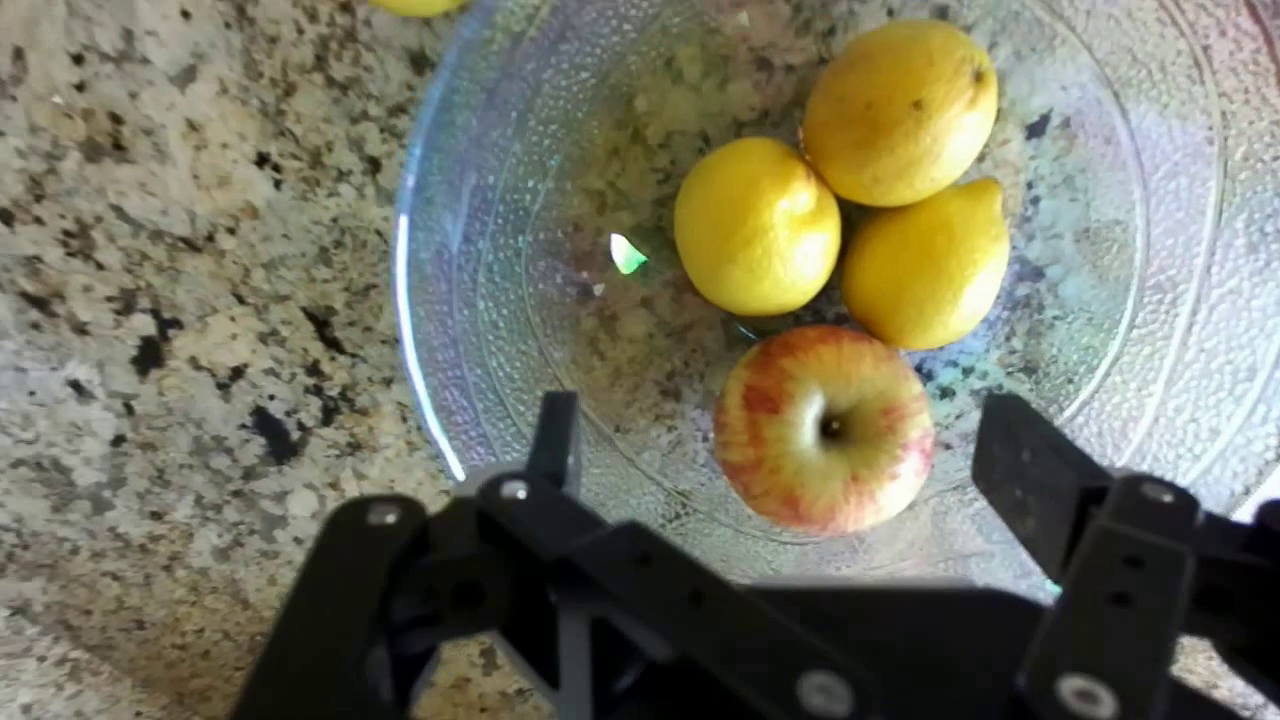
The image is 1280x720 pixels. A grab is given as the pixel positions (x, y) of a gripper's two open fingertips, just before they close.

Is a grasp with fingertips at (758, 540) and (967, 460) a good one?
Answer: No

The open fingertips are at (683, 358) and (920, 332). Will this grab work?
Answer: No

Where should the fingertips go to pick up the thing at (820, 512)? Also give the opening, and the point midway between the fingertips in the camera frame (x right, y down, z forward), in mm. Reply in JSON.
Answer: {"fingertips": [[707, 458], [928, 377]], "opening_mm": 90, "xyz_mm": [66, 22, 285]}

